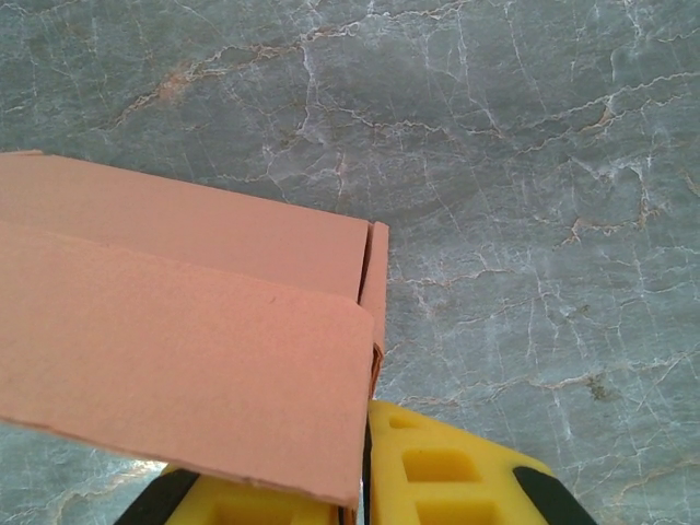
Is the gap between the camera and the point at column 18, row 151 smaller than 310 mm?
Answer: yes
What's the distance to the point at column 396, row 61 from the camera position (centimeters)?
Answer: ~19.2 cm
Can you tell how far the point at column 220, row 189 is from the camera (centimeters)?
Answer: ~19.1 cm
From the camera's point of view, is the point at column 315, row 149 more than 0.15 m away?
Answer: yes
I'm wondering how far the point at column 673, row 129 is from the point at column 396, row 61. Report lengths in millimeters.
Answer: ~128 mm
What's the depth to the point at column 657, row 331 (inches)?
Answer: ~7.6 in
